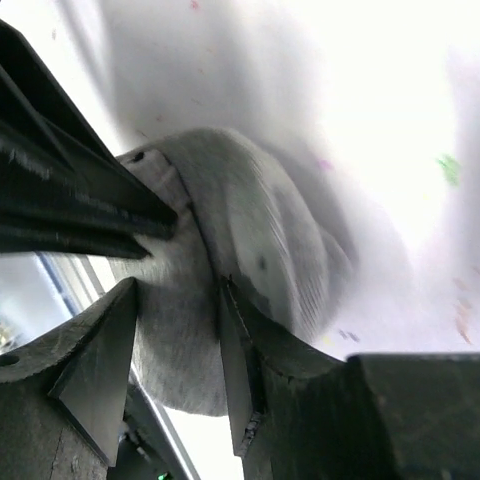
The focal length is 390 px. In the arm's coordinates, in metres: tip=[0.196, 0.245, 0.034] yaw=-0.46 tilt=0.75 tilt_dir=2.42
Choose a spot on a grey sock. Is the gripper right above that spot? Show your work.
Grey sock: pixel (263, 230)
Where the gripper would land: (177, 286)
Gap right in the picture ≈ 0.027 m
Gap up in the picture ≈ 0.034 m
Picture right, in the arm's axes = (cos(yaw), sin(yaw)) = (cos(-0.46), sin(-0.46)) = (0.896, -0.444)
Picture up, in the arm's axes = (-sin(yaw), cos(yaw)) = (0.444, 0.896)
Move = gap right * picture right + gap up * picture up = 0.027 * (0.896, -0.444) + 0.034 * (0.444, 0.896) = (0.039, 0.018) m
Target = tip + move = (0.196, 0.245) + (0.039, 0.018) = (0.235, 0.263) m
Distance to move = sqrt(0.039^2 + 0.018^2) = 0.043 m
Lined up (within 0.02 m)? 0.043 >= 0.02, so no
